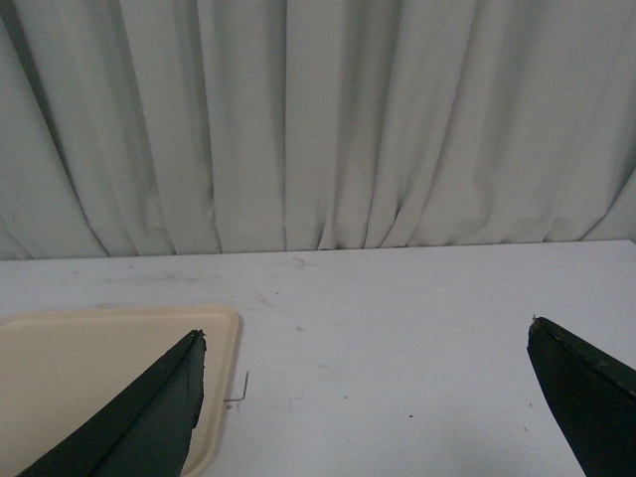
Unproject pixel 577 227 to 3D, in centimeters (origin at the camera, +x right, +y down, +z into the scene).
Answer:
(42.6, -2.7, 64.3)

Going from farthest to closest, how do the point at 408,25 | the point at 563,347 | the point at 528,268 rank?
the point at 528,268
the point at 408,25
the point at 563,347

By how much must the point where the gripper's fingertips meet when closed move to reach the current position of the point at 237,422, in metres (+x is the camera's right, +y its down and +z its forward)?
(-0.086, 0.149, 0.276)

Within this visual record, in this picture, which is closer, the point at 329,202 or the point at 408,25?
the point at 408,25

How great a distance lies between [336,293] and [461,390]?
8.14 inches

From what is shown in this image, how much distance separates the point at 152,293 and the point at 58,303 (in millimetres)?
125

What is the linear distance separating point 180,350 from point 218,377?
0.354 meters

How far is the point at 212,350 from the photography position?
45.4 centimetres

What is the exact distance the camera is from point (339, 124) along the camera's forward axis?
495 mm

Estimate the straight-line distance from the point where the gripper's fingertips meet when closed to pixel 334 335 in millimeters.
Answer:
390

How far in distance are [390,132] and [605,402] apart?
1.532ft

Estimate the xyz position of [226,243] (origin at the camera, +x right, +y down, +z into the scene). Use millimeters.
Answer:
(-145, 1, 623)

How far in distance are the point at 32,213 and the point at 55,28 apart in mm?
264

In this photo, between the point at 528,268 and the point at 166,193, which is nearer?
the point at 166,193

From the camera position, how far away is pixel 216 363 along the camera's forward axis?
17.19 inches

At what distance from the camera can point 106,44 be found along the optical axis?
44.1cm

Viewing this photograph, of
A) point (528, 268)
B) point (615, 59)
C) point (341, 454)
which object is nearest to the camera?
point (341, 454)

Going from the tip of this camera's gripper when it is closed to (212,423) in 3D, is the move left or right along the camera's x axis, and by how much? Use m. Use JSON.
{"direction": "left", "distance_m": 0.106}

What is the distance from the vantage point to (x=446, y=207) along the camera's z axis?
605mm

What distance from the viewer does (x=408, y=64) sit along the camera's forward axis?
0.454 metres

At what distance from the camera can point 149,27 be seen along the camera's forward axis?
0.423m

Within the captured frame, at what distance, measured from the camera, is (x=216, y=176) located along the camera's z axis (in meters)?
0.531

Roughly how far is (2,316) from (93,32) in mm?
379

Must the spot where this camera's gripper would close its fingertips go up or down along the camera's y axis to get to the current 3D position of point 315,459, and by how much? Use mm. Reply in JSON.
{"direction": "down", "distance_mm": 168}

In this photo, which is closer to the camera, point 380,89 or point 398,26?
point 398,26

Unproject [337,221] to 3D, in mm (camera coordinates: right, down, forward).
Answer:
(29, -34, 608)

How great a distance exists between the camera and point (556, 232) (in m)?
0.652
